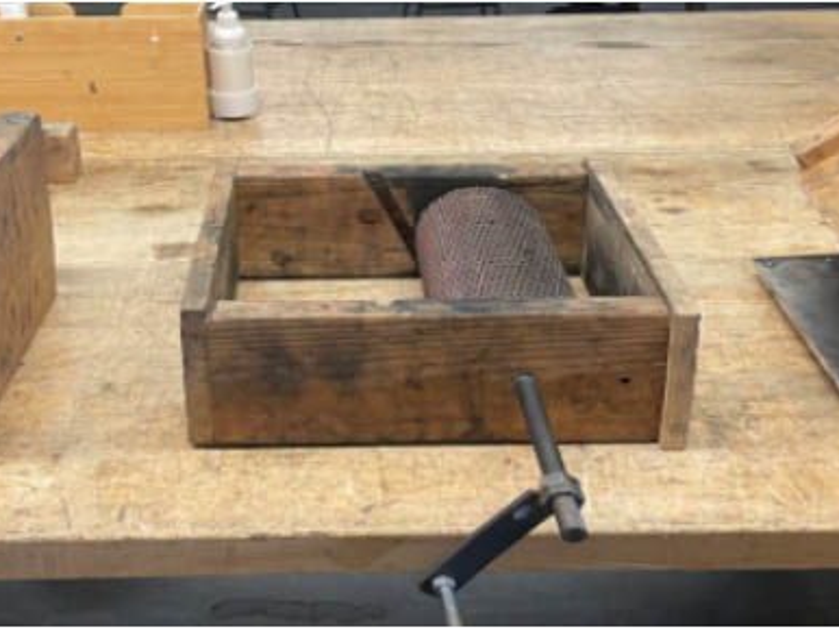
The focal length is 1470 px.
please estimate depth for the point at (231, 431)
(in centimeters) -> 118.7
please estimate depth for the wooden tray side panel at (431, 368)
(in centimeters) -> 115.5
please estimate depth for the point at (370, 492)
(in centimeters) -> 112.8
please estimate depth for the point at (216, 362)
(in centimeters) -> 115.8
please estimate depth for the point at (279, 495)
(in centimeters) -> 112.8
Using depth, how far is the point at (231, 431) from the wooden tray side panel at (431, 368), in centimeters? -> 17.1
